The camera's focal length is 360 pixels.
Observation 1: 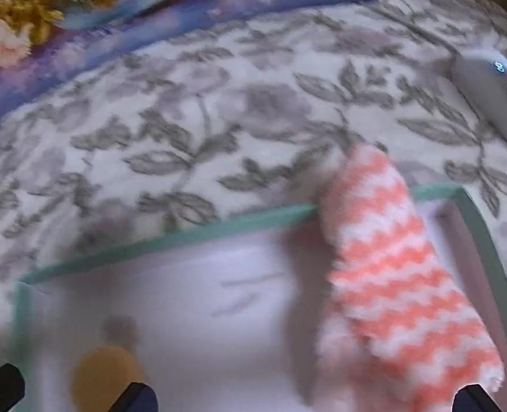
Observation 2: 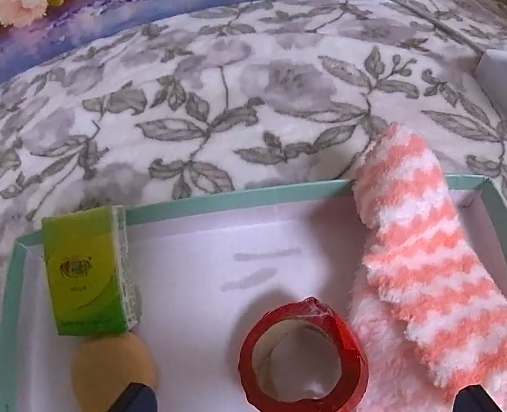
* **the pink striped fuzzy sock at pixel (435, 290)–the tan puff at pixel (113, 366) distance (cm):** 15.8
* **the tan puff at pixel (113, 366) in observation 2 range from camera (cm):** 15.6
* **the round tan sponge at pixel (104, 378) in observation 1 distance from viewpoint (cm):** 17.2
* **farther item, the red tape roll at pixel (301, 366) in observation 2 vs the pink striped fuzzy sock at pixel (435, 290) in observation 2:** red tape roll
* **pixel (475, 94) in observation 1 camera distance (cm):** 25.0
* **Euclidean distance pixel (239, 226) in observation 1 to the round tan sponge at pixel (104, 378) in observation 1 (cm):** 11.5
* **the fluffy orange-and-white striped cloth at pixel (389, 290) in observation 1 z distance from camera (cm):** 15.1
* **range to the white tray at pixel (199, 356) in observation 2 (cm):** 16.8
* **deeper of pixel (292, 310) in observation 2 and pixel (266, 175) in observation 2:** pixel (266, 175) in observation 2
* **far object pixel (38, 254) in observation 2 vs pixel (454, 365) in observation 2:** pixel (38, 254) in observation 2
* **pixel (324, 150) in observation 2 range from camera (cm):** 23.1
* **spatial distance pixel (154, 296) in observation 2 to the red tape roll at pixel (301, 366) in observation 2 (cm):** 8.9
